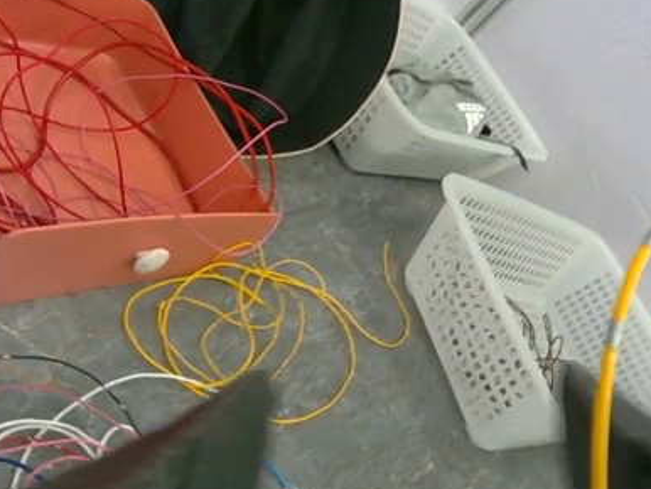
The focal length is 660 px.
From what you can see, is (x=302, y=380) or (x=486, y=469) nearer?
(x=302, y=380)

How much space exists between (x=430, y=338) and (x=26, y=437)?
0.364 m

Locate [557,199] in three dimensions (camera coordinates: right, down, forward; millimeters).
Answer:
(311, -61, 860)

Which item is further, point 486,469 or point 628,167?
point 628,167

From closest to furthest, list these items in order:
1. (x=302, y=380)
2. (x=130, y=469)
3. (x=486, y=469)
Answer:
(x=130, y=469)
(x=302, y=380)
(x=486, y=469)

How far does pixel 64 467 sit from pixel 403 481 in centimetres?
23.8

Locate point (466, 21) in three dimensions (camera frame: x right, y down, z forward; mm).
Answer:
(202, -318, 948)

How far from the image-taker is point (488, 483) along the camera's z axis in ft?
1.738

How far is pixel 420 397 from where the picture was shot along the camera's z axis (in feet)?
1.781

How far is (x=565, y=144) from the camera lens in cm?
85.5

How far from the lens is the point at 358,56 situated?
557mm

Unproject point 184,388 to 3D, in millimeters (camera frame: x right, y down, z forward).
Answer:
(-83, 87, 404)

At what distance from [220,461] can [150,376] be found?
0.300 meters

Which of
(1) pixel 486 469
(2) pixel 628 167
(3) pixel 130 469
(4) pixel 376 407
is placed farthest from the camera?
(2) pixel 628 167

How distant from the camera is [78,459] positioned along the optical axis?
1.110 ft

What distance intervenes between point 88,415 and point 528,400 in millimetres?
305

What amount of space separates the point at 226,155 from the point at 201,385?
0.163m

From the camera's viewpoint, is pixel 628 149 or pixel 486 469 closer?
pixel 486 469

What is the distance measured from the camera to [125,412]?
37.1 centimetres

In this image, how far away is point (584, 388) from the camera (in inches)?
4.66

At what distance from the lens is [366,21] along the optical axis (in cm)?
56.1

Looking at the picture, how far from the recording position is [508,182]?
2.984 feet

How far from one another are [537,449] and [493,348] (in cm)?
16.5
